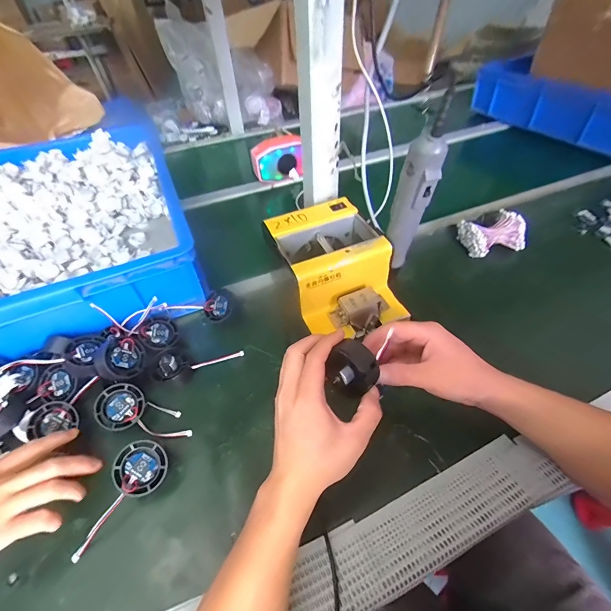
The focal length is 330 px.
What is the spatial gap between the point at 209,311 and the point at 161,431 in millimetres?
180

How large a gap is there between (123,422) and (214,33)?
3.156 ft

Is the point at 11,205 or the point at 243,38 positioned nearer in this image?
the point at 11,205

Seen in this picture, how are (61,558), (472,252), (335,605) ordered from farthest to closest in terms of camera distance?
(472,252) → (61,558) → (335,605)

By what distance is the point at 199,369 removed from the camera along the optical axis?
1.495 feet

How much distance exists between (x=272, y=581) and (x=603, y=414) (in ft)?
1.11

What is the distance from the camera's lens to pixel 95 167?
2.470ft

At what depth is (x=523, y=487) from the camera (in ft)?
1.10

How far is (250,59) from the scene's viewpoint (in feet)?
2.97

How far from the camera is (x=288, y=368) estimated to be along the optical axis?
30.6 centimetres

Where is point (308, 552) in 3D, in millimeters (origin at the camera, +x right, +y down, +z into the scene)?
(3, 232, 309)

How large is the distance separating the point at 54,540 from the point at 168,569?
0.13 meters

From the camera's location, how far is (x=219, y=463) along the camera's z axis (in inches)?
14.63

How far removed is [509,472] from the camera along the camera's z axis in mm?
345

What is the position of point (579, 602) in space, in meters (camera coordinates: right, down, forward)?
(0.328, 0.355, 0.394)

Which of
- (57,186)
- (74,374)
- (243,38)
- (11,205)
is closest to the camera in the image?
(74,374)

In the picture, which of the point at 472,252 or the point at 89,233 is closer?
the point at 472,252

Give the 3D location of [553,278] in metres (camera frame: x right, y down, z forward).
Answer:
(0.482, -0.053, 0.640)

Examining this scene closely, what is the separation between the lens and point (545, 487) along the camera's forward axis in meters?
0.33

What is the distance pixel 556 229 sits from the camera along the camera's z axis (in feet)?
2.27

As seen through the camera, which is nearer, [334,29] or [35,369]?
[334,29]

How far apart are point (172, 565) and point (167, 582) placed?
1.2cm

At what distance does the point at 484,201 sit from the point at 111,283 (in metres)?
1.36
